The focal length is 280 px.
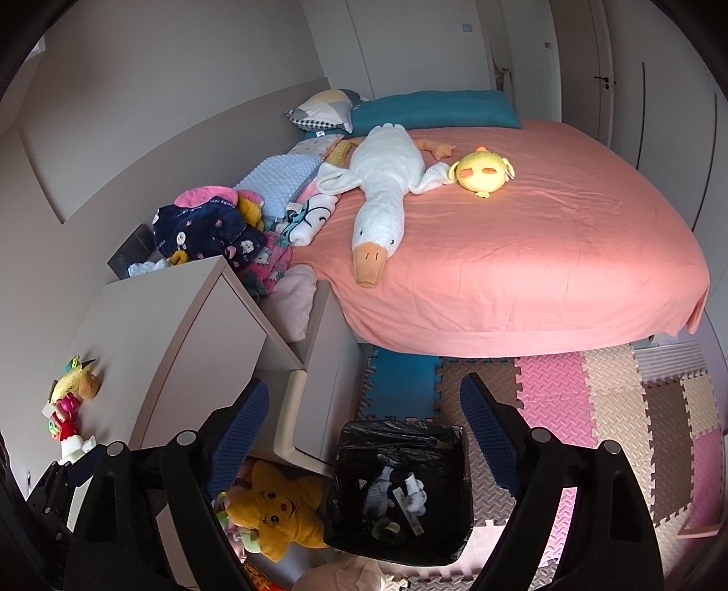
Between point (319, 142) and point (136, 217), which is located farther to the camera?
point (319, 142)

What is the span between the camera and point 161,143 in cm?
62.5

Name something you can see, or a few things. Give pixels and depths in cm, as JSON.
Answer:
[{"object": "yellow star plush", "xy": [273, 509], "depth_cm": 64.1}]

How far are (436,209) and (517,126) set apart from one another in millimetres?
1166

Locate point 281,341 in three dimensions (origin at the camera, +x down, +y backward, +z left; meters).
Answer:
(0.070, -0.525, 0.160)

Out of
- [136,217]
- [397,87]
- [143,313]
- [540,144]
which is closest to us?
[143,313]

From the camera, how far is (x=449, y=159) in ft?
3.333

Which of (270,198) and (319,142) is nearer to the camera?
(270,198)

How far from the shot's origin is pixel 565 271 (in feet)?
1.973

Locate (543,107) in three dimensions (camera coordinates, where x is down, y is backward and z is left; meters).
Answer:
(-2.645, -2.415, -2.387)

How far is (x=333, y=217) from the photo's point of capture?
2.898 feet

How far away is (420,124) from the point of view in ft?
4.625

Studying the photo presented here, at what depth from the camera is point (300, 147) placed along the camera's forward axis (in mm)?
1363

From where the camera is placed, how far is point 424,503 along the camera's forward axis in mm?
642

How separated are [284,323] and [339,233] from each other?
0.323 m

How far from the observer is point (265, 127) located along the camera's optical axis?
1197 mm

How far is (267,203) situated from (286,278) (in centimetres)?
25.9

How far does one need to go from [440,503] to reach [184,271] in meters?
0.833
